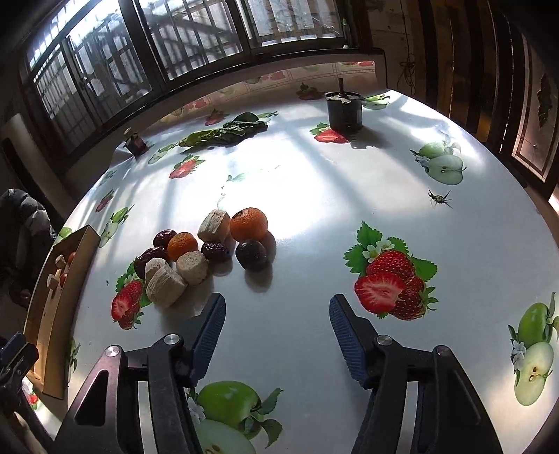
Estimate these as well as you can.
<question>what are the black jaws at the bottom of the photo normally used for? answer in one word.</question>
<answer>gripping</answer>
<question>distance camera the table at (314, 195)
I need it in cm.</question>
<answer>22.3cm</answer>
<question>Is point (175, 367) farther from the camera than point (227, 64), or is it the other way around?</question>
<answer>point (227, 64)</answer>
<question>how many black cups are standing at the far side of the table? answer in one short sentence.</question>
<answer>there is one black cup there.</answer>
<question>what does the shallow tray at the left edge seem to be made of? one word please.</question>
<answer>cardboard</answer>
